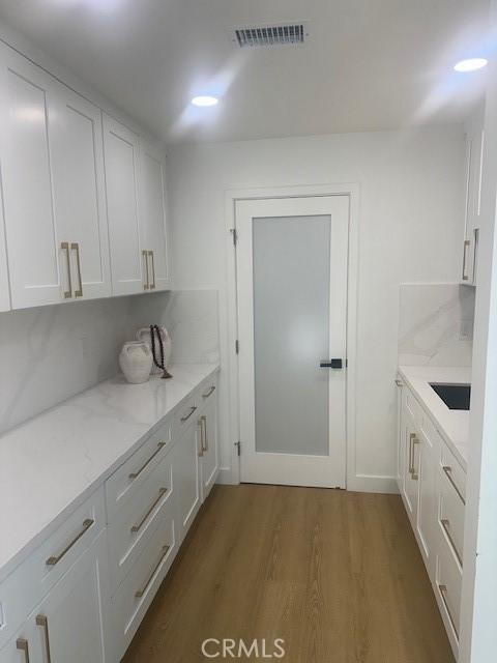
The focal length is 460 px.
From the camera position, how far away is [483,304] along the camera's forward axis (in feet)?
3.27

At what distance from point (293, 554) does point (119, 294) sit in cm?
172

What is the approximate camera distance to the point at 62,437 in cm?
188

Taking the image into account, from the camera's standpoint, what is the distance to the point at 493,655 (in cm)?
101

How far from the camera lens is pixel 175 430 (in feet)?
7.69

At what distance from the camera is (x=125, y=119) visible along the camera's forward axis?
2467 mm

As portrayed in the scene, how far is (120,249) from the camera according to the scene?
2.42m

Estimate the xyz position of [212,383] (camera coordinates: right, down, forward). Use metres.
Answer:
(-0.25, 0.36, 3.17)

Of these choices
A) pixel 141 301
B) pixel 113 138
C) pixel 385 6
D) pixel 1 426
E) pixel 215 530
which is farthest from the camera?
pixel 141 301

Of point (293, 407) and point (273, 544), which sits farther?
point (293, 407)

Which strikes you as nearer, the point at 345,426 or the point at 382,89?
the point at 382,89

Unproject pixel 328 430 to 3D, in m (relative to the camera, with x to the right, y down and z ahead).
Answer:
(0.57, 0.70, 3.23)

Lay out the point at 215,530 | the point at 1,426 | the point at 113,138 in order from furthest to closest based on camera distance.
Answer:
1. the point at 215,530
2. the point at 113,138
3. the point at 1,426

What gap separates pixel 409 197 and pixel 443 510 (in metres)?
1.92

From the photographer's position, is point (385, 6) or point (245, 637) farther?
point (245, 637)

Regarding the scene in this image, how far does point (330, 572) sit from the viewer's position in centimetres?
240

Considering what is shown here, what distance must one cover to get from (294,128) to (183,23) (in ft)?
4.45

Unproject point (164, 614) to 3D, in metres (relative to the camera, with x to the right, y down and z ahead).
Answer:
(-0.39, 1.32, 2.13)

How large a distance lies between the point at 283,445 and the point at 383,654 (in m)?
1.54

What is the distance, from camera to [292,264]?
10.3 ft

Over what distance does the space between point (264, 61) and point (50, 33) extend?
0.81 m

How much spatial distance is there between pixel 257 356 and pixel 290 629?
169cm

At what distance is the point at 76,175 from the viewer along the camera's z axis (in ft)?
6.51
